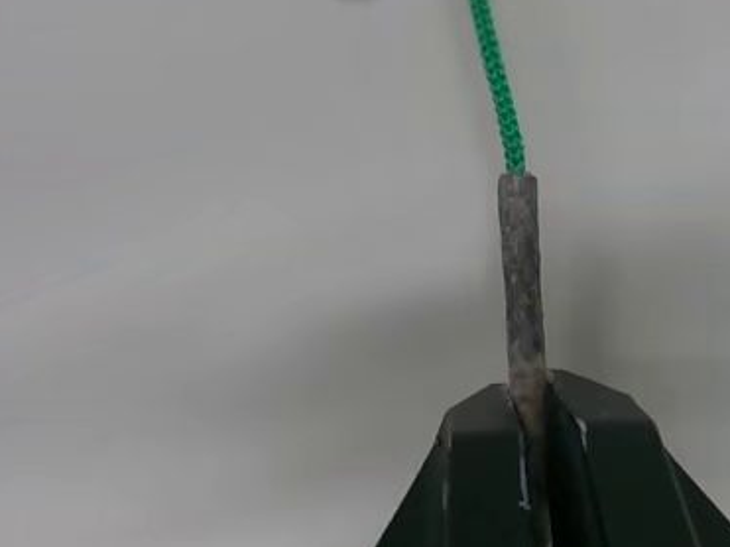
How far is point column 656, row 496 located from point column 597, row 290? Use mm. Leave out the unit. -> 47
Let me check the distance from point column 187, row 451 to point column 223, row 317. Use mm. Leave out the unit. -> 19
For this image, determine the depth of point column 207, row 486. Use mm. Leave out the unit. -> 108
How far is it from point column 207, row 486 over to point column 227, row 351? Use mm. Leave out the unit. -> 19
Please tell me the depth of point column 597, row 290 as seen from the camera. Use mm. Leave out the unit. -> 107
